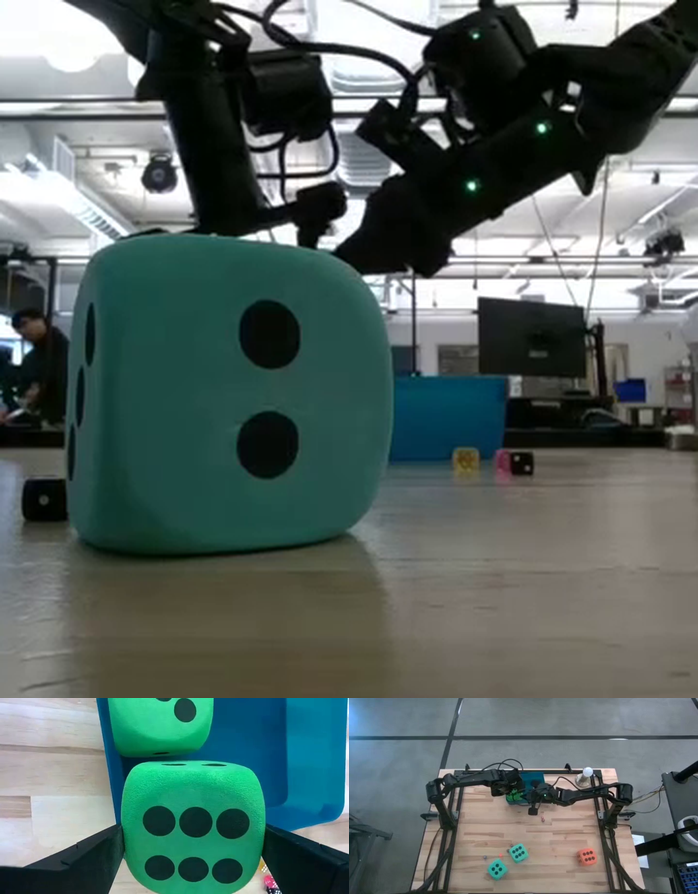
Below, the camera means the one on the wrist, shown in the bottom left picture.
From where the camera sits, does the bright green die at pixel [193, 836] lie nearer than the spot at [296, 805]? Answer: Yes
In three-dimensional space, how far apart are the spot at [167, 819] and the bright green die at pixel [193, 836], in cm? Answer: Close to 1.7 centimeters.
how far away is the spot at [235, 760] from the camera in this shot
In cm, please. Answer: Approximately 23.3 centimeters.
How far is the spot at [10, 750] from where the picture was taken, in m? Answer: About 0.169 meters from the camera.
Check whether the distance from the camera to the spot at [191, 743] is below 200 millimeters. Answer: Yes
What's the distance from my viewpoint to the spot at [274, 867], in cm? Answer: Roughly 8.9 centimeters from the viewpoint.
